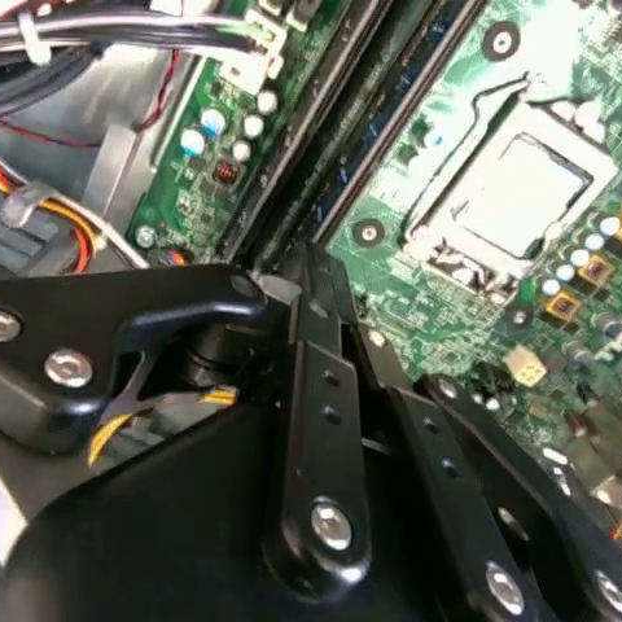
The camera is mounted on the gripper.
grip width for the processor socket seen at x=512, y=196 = 6 centimetres
